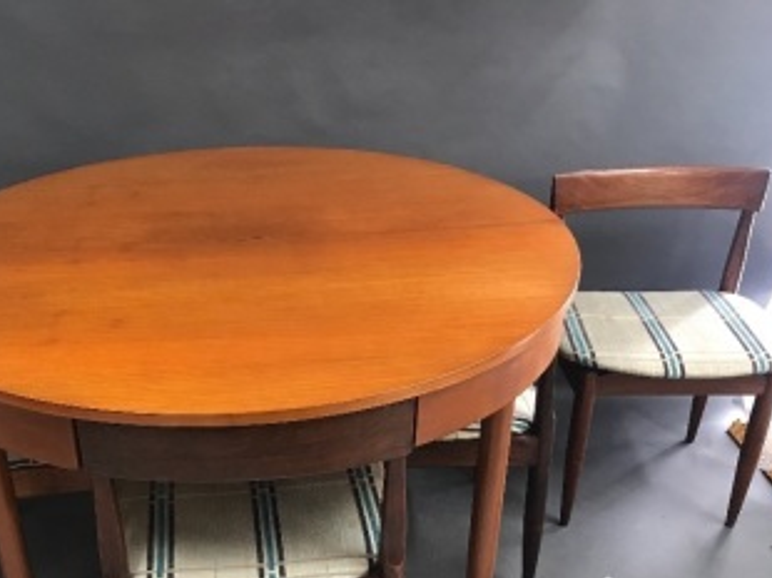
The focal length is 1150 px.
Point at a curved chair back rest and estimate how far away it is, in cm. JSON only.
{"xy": [247, 447], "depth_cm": 163.0}
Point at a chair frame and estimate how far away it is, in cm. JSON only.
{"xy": [252, 464], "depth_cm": 165.0}
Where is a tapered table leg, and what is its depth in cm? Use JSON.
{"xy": [484, 529], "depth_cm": 201.2}
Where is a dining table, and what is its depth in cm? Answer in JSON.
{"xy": [230, 312], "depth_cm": 179.9}
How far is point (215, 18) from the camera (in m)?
2.637
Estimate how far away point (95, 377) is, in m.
1.654
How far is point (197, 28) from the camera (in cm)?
265.0
